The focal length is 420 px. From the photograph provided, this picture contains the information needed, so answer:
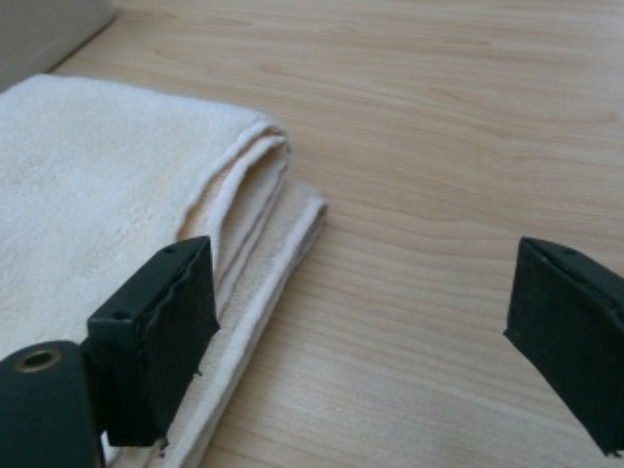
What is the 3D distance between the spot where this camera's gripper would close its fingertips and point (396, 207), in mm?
91

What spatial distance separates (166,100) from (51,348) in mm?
138

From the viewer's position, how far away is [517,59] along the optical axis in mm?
251

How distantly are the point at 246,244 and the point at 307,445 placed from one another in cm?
7.3

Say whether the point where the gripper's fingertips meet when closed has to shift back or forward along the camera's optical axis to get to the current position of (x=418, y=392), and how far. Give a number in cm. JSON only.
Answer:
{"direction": "forward", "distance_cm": 3.4}

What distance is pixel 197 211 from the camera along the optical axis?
0.152m

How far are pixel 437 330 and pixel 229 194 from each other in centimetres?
9.2

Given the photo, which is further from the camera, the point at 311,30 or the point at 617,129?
the point at 311,30

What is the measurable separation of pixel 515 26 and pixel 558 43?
32 mm

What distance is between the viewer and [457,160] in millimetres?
209

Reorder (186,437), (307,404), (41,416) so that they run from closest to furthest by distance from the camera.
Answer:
(41,416) → (186,437) → (307,404)

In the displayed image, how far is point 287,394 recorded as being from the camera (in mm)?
152

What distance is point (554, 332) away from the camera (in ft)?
0.262

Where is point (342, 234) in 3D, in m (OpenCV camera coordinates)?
(0.014, 0.000, 0.192)

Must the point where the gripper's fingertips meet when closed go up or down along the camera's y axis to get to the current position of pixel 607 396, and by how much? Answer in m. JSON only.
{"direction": "down", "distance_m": 0.018}

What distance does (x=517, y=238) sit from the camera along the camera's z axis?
17.7 centimetres

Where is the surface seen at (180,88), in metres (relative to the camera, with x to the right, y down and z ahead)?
(-0.086, -0.095, 0.280)

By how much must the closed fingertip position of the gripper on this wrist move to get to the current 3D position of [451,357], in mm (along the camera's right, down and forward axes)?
(38, 36, 39)

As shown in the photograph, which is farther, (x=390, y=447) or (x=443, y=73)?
(x=443, y=73)

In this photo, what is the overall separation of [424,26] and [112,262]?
0.830ft

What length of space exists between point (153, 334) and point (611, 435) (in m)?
0.076

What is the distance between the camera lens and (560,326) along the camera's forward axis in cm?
7.8

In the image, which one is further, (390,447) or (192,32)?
(192,32)

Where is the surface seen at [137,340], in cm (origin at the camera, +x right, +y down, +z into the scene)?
(-2.7, 1.6, 6.6)

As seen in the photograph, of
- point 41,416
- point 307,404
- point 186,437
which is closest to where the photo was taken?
point 41,416

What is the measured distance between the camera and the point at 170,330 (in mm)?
75

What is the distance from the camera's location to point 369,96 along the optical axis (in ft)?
0.816
